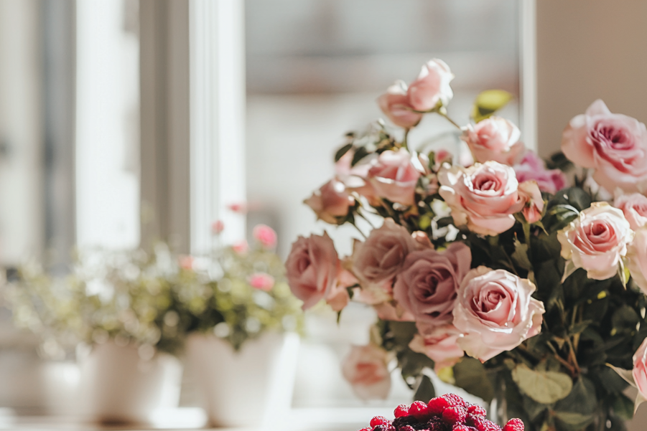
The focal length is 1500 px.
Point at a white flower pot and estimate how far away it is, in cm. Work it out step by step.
Position in the image: (245, 377)
Edge pixels: (190, 371), (294, 380)
Apparent span = sqrt((294 - 190)**2 + (380 - 371)**2) = 104 px
Actual span ~ 15.8 cm
Distance = focal length * actual span / apparent span = 1500 * 15.8 / 104 = 227.9 cm
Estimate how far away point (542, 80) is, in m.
2.099
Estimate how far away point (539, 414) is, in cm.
168.3
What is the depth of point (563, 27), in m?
2.088
